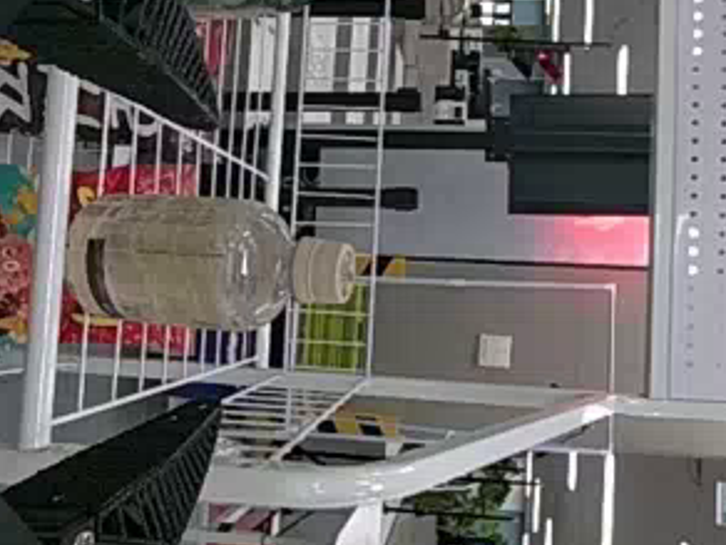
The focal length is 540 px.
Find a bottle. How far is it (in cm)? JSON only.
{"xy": [195, 262], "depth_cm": 23.6}
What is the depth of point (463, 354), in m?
2.094
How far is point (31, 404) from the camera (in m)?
0.228
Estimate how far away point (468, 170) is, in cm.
219.1
